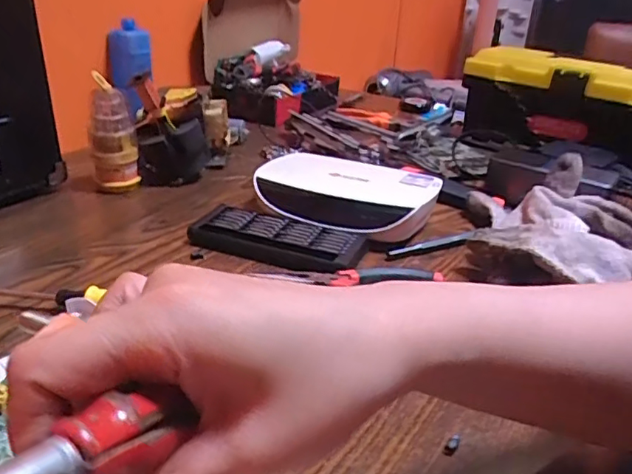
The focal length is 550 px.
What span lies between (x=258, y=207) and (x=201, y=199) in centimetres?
8.2

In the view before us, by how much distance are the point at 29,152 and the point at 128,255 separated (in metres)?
0.164

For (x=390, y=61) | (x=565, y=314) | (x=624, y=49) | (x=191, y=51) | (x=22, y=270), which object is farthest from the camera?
(x=390, y=61)

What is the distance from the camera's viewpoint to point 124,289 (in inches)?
7.79

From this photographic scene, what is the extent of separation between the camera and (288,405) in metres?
0.154

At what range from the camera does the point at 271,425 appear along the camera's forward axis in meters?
0.154

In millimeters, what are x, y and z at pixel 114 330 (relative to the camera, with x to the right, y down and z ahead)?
(-51, 24, 140)

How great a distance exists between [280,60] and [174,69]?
0.178m

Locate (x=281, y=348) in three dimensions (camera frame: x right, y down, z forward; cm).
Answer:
(-1.0, 3.1, 15.3)

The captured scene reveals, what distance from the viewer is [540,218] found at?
1.638 ft

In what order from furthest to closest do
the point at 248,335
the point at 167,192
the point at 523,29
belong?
the point at 523,29 > the point at 167,192 > the point at 248,335

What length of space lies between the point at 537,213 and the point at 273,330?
1.372 feet

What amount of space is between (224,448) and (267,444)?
0.012m

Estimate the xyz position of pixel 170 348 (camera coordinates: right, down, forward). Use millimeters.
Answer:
(-37, 28, 140)

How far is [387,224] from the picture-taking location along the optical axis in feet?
1.645

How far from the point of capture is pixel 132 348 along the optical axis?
13.9cm

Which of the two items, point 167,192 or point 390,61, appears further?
point 390,61

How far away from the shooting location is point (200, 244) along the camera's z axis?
0.503 m

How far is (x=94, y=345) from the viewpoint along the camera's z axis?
13.8 cm

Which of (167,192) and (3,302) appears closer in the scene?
(3,302)

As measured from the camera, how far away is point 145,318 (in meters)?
0.142

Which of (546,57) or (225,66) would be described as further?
(225,66)

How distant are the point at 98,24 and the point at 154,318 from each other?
88.5 centimetres
